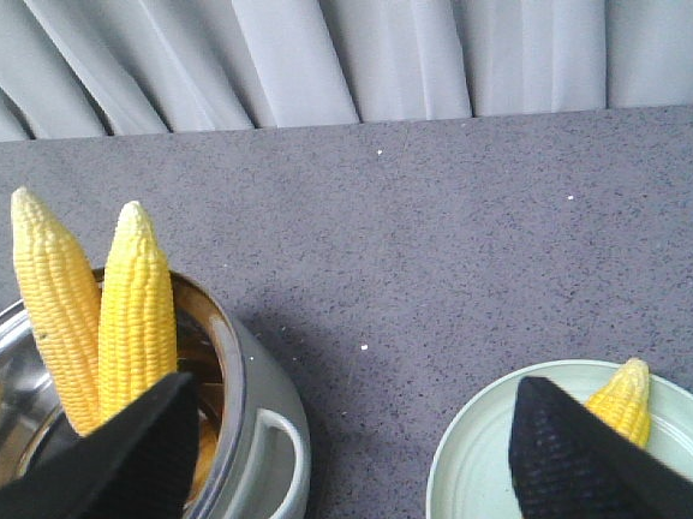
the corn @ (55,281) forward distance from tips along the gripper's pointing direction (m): 0.235
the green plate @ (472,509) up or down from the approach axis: down
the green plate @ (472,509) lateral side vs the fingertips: right
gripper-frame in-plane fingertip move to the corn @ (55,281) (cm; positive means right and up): [-17.9, -6.5]
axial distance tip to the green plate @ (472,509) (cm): 19.7
